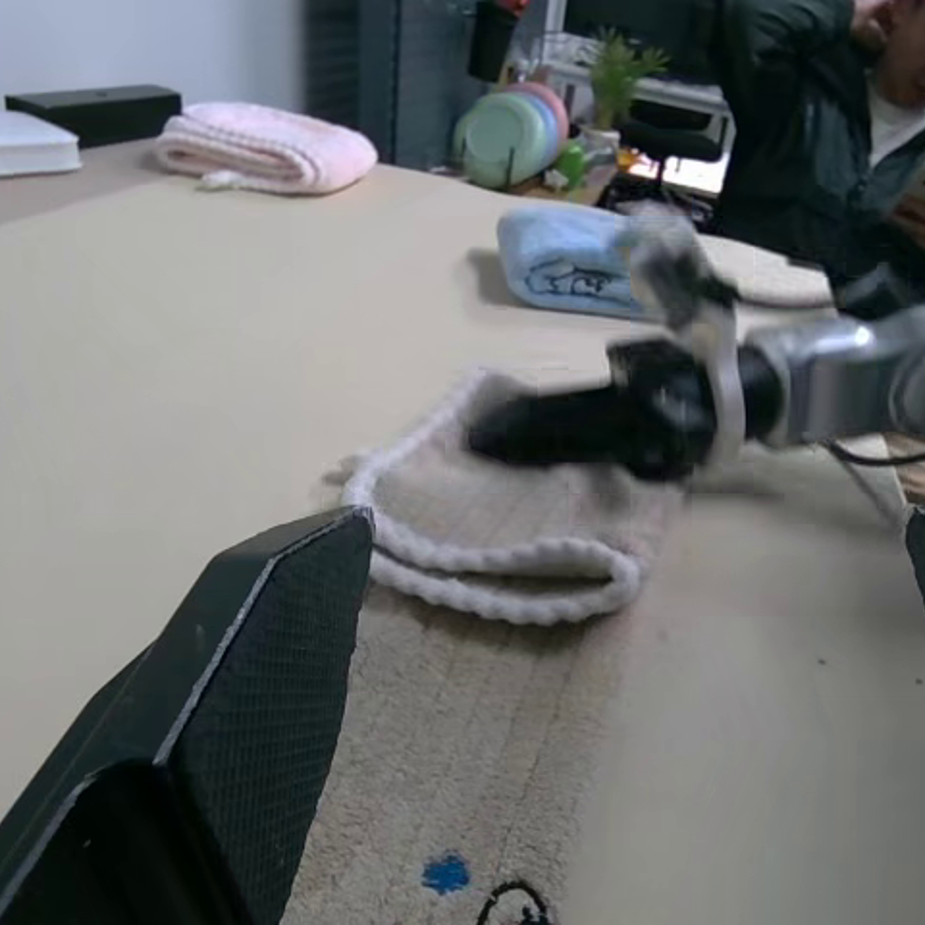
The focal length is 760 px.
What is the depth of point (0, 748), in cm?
19.1
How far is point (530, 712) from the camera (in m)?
0.230
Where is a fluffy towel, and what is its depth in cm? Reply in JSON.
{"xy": [241, 145], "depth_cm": 64.9}
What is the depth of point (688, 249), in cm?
27.6
